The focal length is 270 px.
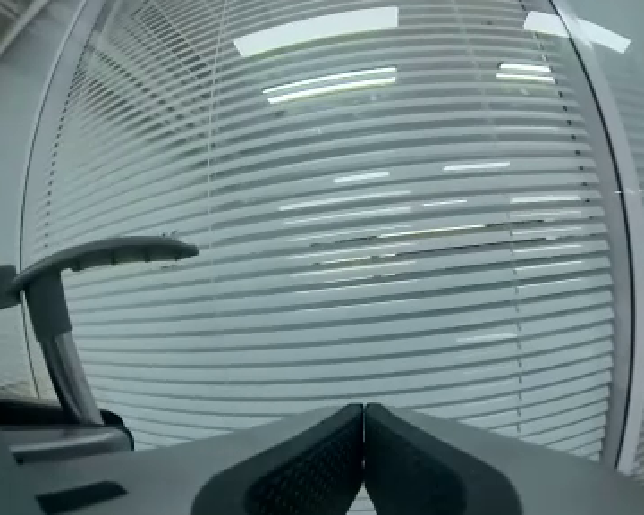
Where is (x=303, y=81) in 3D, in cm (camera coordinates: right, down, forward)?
(-3.0, -22.4, 31.9)

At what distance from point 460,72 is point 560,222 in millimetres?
220

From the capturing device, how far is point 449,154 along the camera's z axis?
270 millimetres

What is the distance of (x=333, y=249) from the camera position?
0.956 ft

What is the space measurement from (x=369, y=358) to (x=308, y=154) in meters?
0.237

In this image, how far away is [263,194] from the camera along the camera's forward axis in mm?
315

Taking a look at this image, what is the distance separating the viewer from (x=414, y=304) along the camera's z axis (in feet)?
0.876

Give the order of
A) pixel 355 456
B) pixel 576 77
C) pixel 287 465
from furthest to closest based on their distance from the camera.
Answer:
pixel 576 77 > pixel 355 456 > pixel 287 465

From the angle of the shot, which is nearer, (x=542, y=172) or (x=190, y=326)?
(x=542, y=172)

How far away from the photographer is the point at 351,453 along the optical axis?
8.8 cm

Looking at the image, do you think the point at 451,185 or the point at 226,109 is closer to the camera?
the point at 451,185

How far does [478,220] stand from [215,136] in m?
0.338

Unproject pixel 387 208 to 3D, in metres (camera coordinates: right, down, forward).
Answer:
(0.069, -0.054, 0.283)

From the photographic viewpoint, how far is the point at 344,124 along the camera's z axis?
300mm

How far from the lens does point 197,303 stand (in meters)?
0.320

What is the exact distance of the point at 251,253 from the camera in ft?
1.019

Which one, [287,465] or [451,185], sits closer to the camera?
[287,465]

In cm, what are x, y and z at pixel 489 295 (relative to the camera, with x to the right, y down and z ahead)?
(17.6, 3.9, 24.9)

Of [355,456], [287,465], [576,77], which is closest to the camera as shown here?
[287,465]

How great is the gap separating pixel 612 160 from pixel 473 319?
281mm

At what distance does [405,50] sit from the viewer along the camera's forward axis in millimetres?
289

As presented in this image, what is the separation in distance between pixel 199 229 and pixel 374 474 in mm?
318

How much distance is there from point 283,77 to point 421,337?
1.181 feet
